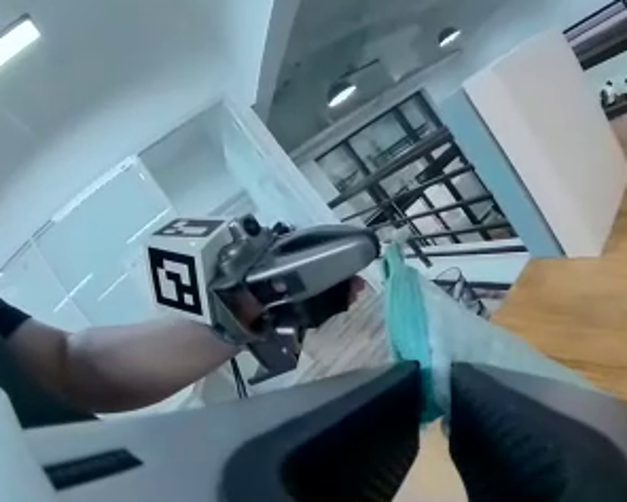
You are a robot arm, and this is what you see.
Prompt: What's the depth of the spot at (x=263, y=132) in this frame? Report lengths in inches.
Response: 109.7

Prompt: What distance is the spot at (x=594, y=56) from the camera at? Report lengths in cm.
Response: 53.8

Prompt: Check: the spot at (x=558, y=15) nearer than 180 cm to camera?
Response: no

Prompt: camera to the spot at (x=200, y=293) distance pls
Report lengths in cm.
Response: 26.9

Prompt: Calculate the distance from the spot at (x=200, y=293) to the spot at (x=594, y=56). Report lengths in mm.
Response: 1031

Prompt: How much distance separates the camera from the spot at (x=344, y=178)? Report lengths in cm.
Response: 598.6

